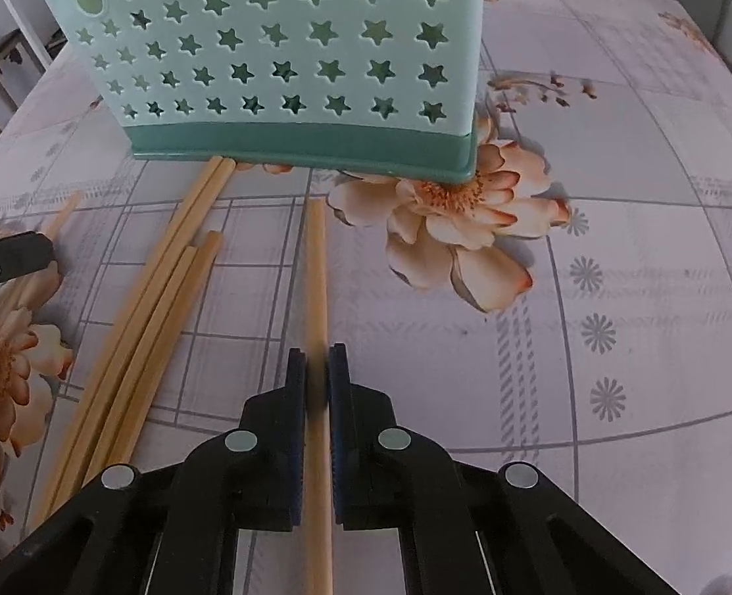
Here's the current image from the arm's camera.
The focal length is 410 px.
How far is the surface at (513, 441) located from the surface at (54, 460)? Roughly is fine.
Answer:
17 centimetres
What distance separates the surface at (210, 421) from the camera? Roughly is fine.
Answer:
12 centimetres
What depth would a depth sensor at the camera report for the surface at (54, 460)? Roughly is fine.
Answer:
11 centimetres
What distance separates the surface at (575, 87) from the camera? Roughly is fine.
Answer:
19 centimetres
What is the range offset of the surface at (583, 40) behind the surface at (517, 354)? Roughly is fine.
Answer:
9 centimetres
Give me the difference in range between the surface at (85, 308) and the surface at (513, 441), the first being farther. Roughly is fine.
Answer:
3 centimetres
What is the direct line distance between the surface at (583, 40) and the surface at (85, 308)? Roughly is fine.
Answer:
34 centimetres
Find the real distance, not the image one, between the surface at (517, 354) and the surface at (210, 421). Roughly is fine.
Answer:
10 centimetres
